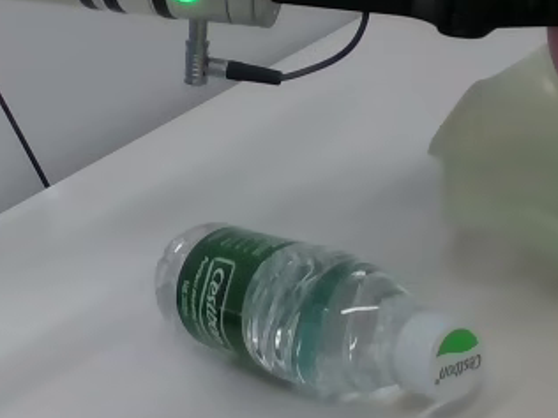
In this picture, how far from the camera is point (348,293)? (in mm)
430
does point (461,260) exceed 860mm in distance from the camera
No
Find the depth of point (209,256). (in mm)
488
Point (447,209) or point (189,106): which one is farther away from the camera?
point (189,106)
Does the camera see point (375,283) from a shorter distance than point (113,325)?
Yes
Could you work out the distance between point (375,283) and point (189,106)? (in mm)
508
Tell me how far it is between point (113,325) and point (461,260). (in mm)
202
